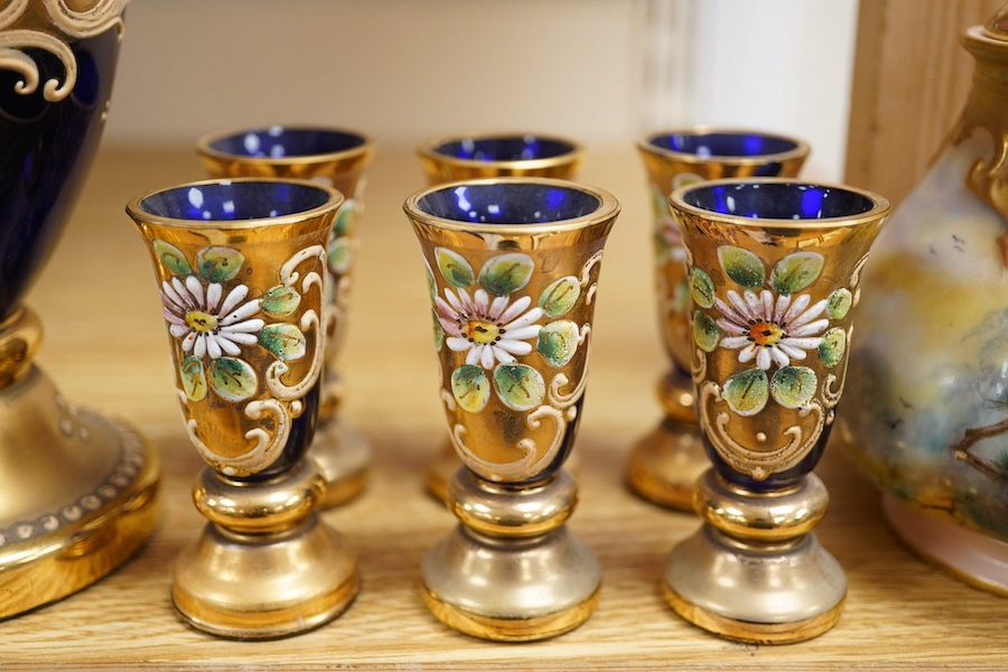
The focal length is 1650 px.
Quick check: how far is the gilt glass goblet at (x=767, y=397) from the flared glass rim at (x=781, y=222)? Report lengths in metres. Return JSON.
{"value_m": 0.042}
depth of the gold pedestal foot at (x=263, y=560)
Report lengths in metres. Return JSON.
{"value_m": 0.389}
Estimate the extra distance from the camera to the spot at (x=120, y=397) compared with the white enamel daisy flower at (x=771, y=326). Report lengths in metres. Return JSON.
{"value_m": 0.148}
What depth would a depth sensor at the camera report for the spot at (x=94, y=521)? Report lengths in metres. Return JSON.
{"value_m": 0.403}
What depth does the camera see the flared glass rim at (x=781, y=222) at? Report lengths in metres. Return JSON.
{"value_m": 0.351}
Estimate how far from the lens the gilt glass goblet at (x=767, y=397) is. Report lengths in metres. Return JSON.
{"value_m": 0.369}
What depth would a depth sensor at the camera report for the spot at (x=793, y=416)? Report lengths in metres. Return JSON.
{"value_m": 0.370}
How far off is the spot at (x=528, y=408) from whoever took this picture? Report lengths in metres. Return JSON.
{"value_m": 0.371}
